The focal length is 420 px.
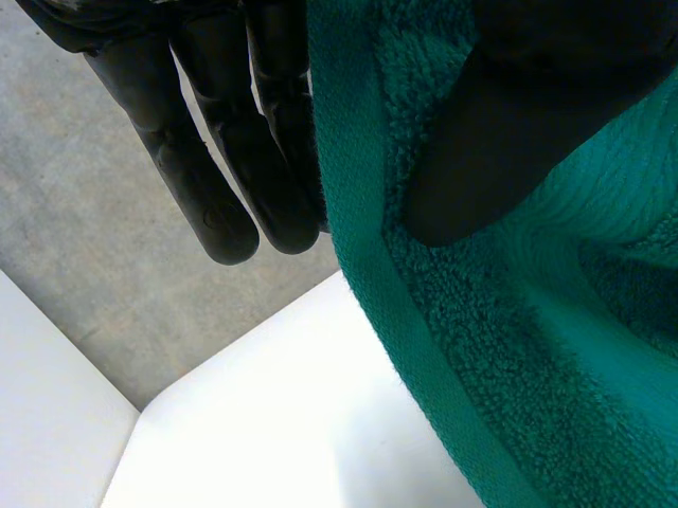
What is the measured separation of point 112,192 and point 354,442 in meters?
0.480

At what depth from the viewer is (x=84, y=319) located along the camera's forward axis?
606mm

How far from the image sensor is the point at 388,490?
0.845ft

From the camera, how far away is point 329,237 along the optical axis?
65.5cm

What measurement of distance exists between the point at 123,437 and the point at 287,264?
13.10 inches

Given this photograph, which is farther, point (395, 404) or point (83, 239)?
point (83, 239)

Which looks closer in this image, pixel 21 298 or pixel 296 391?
pixel 296 391

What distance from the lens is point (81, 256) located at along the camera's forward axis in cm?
58.5

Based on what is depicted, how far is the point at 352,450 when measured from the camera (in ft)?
1.000

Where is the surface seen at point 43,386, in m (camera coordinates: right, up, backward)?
(-0.358, -0.157, -0.499)

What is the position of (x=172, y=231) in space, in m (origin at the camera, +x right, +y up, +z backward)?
(-0.244, 0.038, -0.604)

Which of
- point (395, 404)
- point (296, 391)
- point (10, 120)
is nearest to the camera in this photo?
point (395, 404)

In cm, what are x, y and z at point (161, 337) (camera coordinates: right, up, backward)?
(-27.4, -12.3, -63.6)

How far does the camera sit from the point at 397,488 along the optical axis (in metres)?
0.255

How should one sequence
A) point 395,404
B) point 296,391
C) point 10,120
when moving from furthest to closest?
point 10,120, point 296,391, point 395,404

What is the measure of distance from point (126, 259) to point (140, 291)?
5.1 cm

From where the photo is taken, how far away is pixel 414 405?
30.9cm

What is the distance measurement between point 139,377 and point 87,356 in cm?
8.1

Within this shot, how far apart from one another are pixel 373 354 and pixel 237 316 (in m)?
0.318

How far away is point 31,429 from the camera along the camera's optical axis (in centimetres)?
44.8

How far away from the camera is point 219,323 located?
65.0 cm

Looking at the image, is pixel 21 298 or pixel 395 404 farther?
pixel 21 298

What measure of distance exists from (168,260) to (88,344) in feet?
0.574
